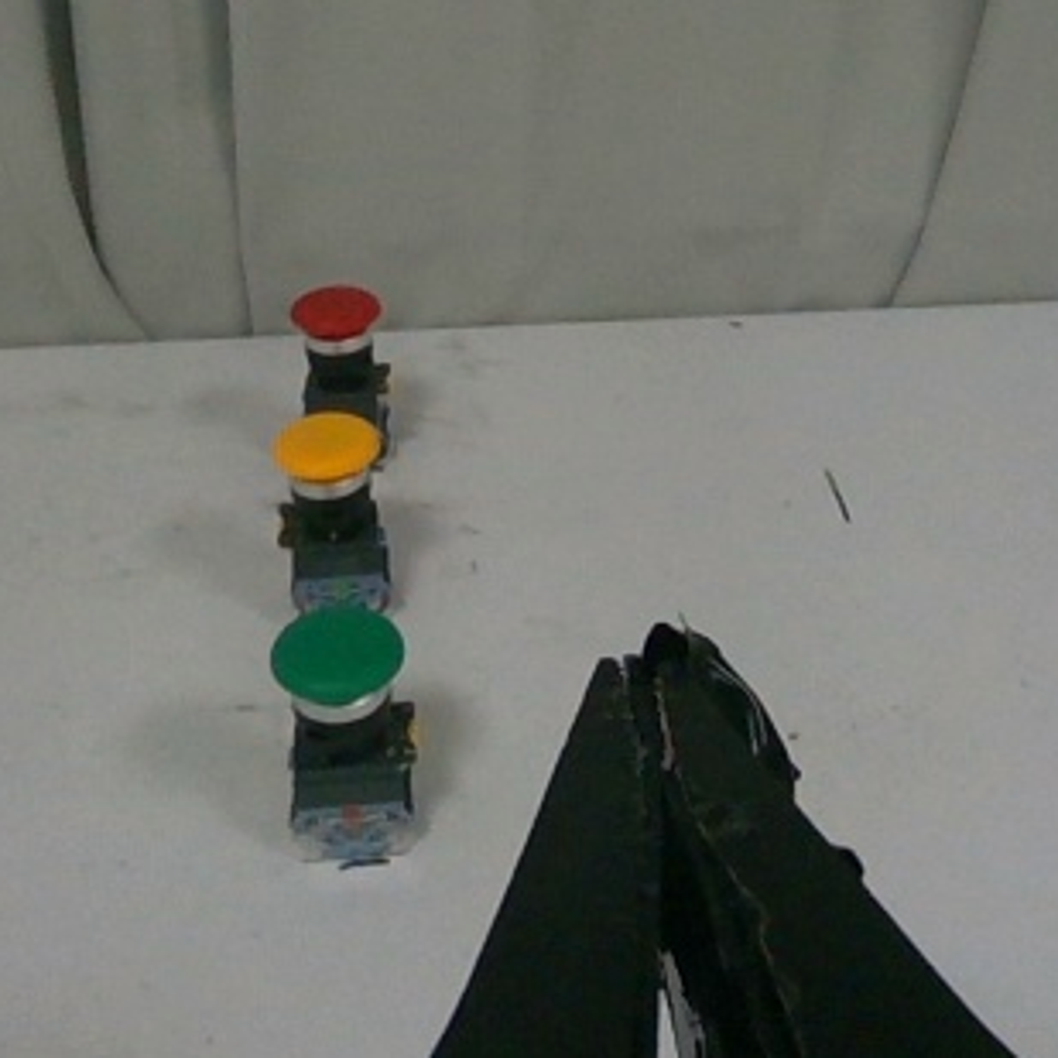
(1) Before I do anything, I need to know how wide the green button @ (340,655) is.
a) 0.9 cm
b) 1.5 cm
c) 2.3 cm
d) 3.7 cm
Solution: d
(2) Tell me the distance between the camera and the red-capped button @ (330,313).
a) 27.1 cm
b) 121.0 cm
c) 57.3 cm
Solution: c
